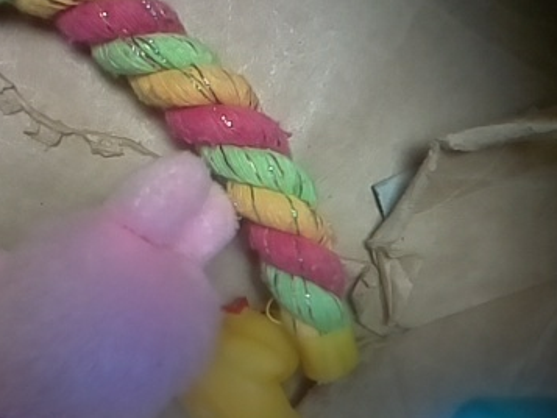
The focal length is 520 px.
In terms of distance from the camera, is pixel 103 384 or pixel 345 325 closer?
pixel 103 384

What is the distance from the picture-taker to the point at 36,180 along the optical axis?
111mm

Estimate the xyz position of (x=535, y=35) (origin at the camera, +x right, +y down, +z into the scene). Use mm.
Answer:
(61, -42, 131)

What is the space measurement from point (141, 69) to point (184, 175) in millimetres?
25

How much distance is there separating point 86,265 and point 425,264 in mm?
84

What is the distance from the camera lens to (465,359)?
0.445 ft

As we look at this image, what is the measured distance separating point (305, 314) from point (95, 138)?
0.060m

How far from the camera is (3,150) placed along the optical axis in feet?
0.356

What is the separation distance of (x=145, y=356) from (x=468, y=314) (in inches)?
3.42

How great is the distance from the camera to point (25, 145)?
110 millimetres

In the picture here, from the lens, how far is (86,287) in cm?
8.0

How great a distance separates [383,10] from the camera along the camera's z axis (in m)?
0.125

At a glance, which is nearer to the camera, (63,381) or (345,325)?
(63,381)

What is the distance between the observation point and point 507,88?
0.132 m

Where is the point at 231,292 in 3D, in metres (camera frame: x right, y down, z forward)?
(-0.010, 0.019, 0.118)

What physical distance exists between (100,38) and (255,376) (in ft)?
0.245

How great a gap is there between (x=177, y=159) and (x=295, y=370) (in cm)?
5.2

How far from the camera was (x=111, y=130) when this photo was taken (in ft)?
0.374

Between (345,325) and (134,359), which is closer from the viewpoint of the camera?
(134,359)

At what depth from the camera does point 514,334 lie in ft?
0.447

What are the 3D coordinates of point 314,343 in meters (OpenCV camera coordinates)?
(0.008, 0.029, 0.109)
